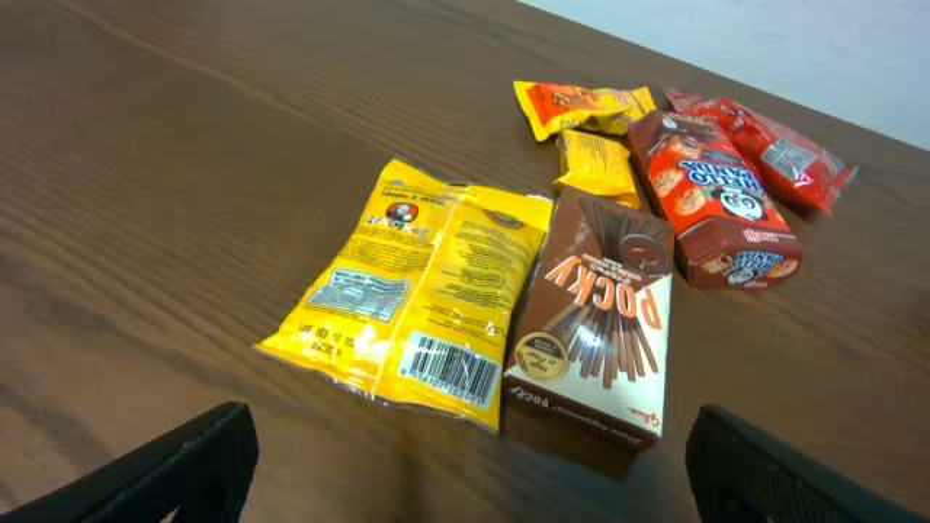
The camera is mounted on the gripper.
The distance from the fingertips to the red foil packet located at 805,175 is 0.378 m.
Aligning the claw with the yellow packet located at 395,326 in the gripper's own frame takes 0.032 m left and 0.049 m down.
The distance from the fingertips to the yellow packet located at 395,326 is 0.124 m.
